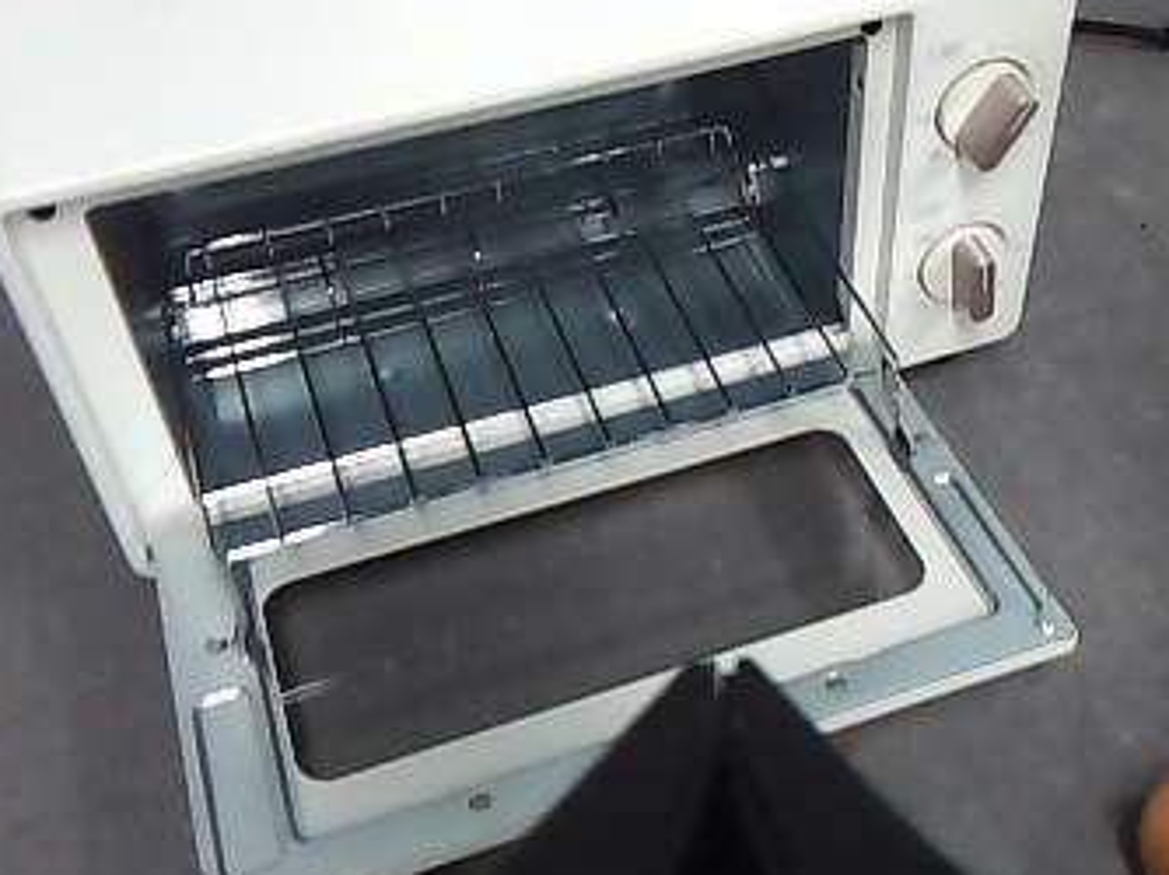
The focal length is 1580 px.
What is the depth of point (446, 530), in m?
0.588
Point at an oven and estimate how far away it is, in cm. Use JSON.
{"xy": [495, 180], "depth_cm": 70.7}
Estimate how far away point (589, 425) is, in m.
0.614
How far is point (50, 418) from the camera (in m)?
0.679
